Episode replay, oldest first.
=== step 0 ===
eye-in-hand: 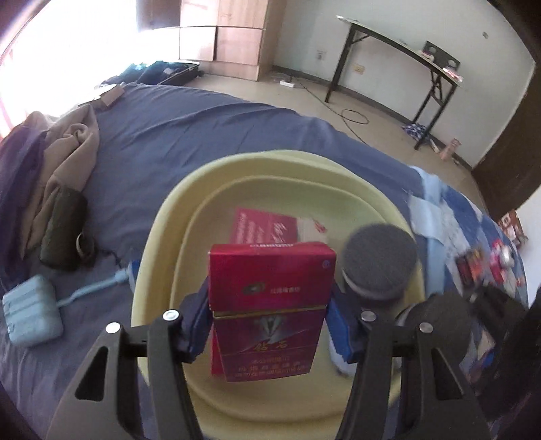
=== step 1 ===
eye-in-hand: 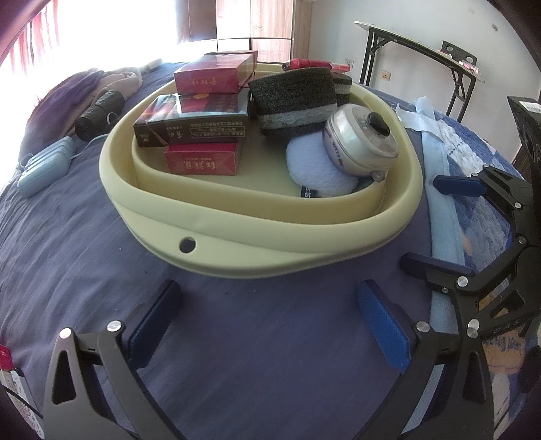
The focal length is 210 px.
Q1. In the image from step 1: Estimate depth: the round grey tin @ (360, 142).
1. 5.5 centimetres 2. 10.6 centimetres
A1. 2

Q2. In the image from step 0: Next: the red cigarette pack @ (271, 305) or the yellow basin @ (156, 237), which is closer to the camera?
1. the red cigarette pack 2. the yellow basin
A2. 1

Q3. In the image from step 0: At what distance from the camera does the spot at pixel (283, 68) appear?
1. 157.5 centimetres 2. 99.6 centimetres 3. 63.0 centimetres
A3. 1

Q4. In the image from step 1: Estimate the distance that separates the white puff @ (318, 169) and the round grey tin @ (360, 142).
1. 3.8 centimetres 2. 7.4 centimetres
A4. 1

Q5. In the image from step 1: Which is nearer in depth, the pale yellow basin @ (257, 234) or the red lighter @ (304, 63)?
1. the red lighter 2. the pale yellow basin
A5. 2

